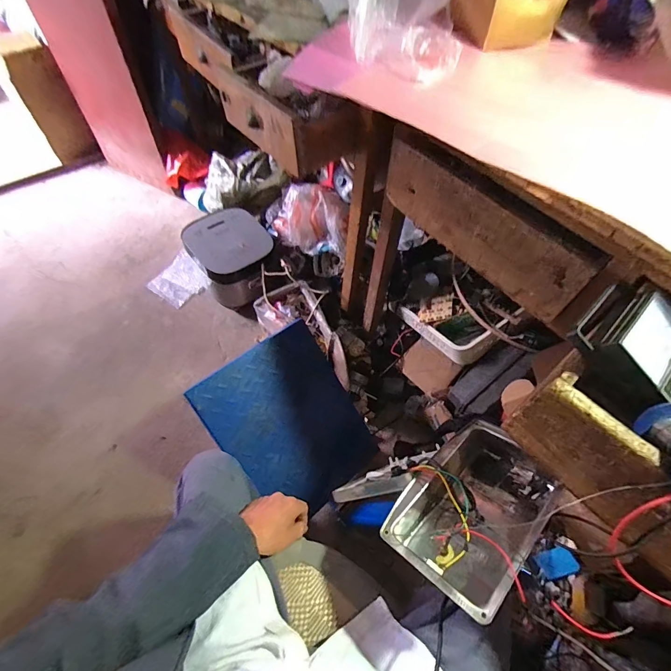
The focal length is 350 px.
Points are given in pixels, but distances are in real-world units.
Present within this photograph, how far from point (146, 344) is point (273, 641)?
1.055 m

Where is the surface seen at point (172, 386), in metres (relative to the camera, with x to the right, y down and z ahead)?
(-0.521, 0.164, 1.134)

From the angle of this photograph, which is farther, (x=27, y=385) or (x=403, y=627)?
(x=27, y=385)

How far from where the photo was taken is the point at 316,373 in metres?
0.940

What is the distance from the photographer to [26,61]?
63.60 inches

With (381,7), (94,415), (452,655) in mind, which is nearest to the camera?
(452,655)

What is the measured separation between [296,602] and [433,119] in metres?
0.743

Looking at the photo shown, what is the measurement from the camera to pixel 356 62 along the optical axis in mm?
617

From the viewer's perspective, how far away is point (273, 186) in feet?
4.501

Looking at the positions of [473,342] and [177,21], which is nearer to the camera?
[473,342]

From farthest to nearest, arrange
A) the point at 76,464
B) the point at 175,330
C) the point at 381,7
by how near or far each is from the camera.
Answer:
the point at 175,330 > the point at 76,464 > the point at 381,7

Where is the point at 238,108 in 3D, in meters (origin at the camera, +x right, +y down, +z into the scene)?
(-0.240, -0.561, 0.875)

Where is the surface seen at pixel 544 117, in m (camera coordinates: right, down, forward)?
(0.342, -0.357, 0.580)

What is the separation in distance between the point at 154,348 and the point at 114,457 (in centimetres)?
38.5

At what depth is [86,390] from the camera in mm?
1194

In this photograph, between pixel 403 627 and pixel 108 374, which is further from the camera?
pixel 108 374

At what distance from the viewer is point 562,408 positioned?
0.378 metres

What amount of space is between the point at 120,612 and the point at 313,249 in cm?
114.5

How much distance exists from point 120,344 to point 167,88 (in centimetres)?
134.4

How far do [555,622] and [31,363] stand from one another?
5.614ft

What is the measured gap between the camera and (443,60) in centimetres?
60.1

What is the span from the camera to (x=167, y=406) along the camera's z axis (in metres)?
1.104

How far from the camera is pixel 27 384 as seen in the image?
1166mm
